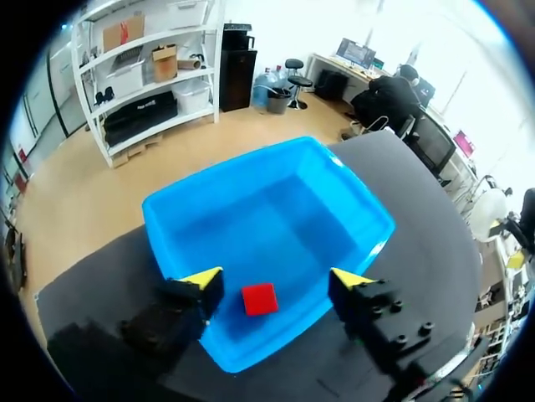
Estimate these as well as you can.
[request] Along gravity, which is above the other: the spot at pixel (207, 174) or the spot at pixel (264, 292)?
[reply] The spot at pixel (207, 174)
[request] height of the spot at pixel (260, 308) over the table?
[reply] 3.5 cm
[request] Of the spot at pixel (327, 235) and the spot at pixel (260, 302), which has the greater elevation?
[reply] The spot at pixel (260, 302)
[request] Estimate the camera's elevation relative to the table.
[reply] 20.4 cm
